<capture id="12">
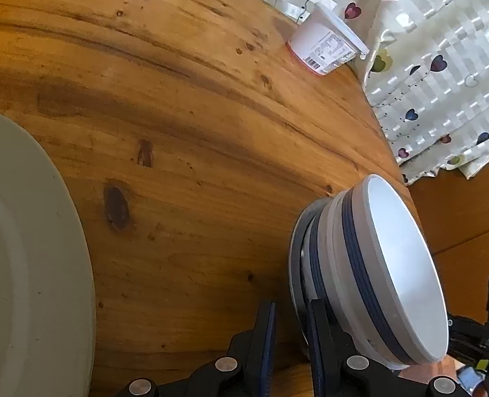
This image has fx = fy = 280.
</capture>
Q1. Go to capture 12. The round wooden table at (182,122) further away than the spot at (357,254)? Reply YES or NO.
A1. YES

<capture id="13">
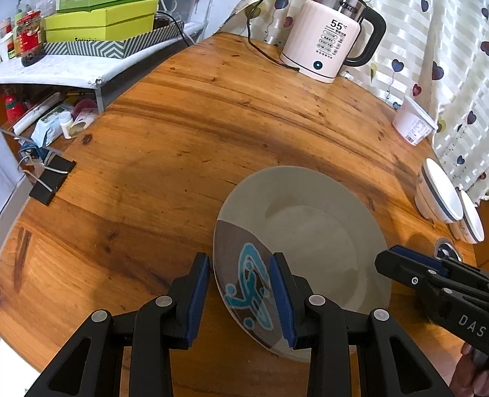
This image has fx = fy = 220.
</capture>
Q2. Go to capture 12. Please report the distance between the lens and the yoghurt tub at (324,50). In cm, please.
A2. 37.2

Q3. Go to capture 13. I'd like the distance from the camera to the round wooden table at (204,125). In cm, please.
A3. 22.8

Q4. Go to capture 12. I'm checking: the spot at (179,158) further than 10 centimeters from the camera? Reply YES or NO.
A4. YES

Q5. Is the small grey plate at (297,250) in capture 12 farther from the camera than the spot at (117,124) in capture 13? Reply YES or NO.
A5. NO

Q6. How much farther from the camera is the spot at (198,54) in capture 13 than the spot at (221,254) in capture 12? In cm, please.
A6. 18.3

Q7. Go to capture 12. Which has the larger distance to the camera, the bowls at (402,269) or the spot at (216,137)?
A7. spot at (216,137)

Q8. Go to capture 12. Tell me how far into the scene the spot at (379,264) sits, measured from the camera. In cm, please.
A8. 10.0

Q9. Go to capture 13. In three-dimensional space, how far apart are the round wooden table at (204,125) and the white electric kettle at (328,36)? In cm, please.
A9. 35.8

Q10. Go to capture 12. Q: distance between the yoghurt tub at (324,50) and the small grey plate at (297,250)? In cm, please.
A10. 35.7

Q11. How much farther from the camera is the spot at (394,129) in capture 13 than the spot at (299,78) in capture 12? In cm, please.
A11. 7.3

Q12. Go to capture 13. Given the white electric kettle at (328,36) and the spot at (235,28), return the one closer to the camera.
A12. white electric kettle at (328,36)

